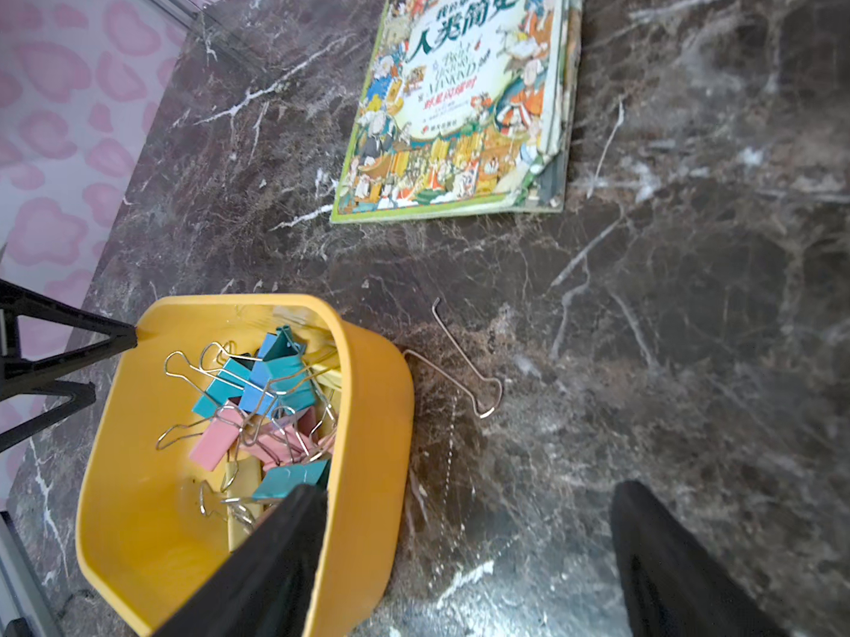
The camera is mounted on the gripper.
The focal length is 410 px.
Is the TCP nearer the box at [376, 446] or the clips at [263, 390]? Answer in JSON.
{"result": "box"}
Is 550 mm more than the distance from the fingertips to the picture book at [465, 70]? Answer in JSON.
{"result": true}
